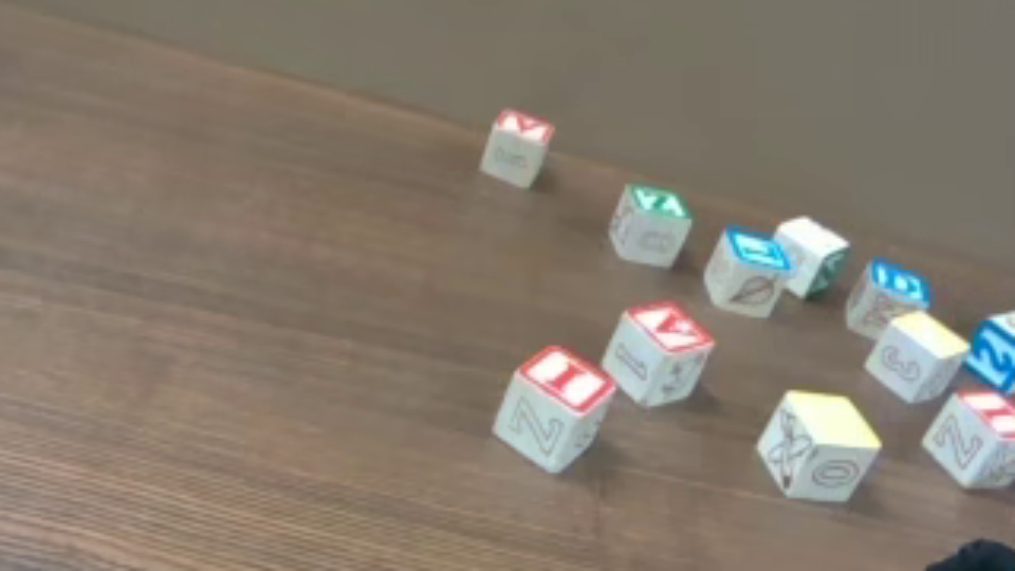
[request] Which of these is closer to the viewer: the red-lettered wooden cube @ <556, 401> or the small wooden cube @ <915, 356>? Answer in a sentence.
[reply] Between the red-lettered wooden cube @ <556, 401> and the small wooden cube @ <915, 356>, the lens is nearest to the red-lettered wooden cube.
[request] Find the true width of the red-lettered wooden cube @ <556, 401>. Answer in cm. Tell me briefly.
[reply] The red-lettered wooden cube @ <556, 401> has a width of 3.5 centimetres.
[request] Calculate the distance from the small wooden cube @ <915, 356> to the red-lettered wooden cube @ <556, 401>. Answer in cm. Answer in a sentence.
[reply] From the small wooden cube @ <915, 356> to the red-lettered wooden cube @ <556, 401> it is 21.5 centimetres.
